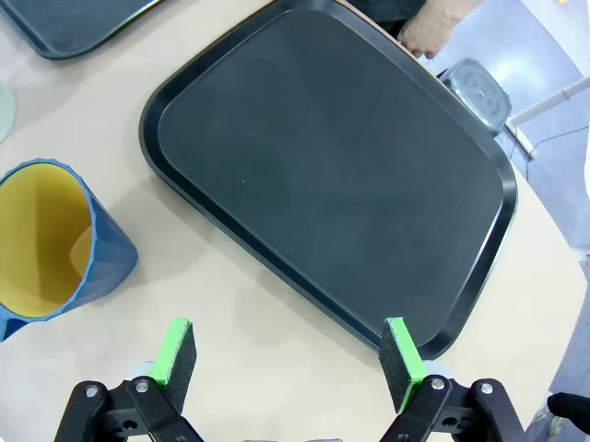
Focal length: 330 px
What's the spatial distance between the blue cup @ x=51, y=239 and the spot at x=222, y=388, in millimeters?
172 mm.
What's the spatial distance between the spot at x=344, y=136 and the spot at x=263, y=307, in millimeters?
165 mm.
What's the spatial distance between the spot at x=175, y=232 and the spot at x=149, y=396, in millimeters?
185 mm.
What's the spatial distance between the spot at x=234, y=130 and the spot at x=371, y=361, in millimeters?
232 mm.
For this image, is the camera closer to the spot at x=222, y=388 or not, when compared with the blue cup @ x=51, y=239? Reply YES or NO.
NO.
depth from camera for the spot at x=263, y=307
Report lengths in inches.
10.2 in.
